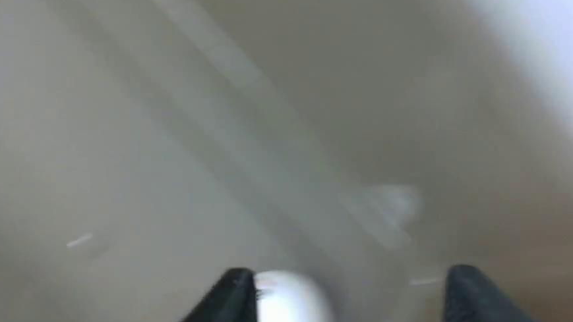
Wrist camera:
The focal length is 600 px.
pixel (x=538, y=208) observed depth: 21 centimetres
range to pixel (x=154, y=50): 22 centimetres
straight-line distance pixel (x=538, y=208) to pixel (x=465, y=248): 5 centimetres
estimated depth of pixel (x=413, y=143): 23 centimetres
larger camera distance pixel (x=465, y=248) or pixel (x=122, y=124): pixel (x=465, y=248)
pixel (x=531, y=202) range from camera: 21 centimetres
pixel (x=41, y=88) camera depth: 21 centimetres
